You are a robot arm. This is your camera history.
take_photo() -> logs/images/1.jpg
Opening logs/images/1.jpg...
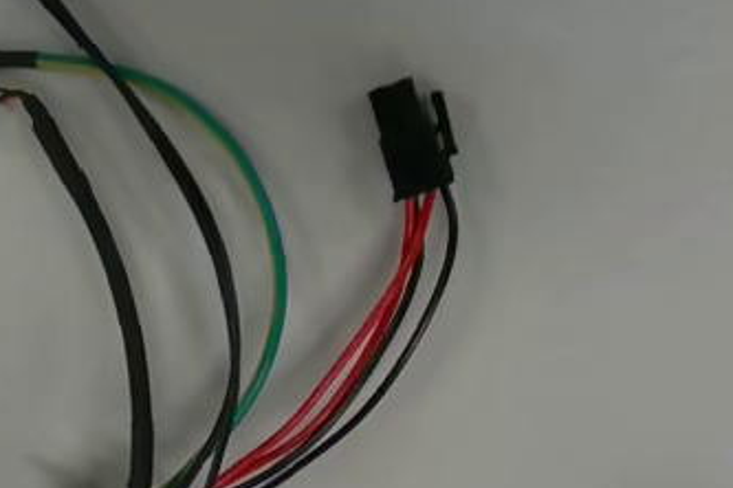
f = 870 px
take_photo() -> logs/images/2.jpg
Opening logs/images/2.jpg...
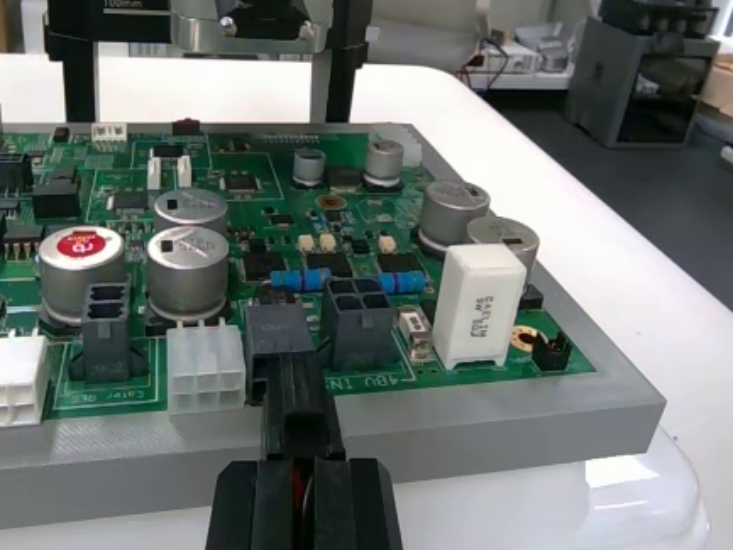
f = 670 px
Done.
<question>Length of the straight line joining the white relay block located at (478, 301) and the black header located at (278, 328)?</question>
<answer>around 4.1 centimetres</answer>
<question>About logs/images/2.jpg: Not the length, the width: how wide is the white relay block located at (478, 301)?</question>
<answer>around 1.6 centimetres</answer>
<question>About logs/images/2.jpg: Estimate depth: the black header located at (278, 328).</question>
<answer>around 13.3 centimetres</answer>
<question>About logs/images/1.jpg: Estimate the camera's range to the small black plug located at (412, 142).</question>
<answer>around 18.3 centimetres</answer>
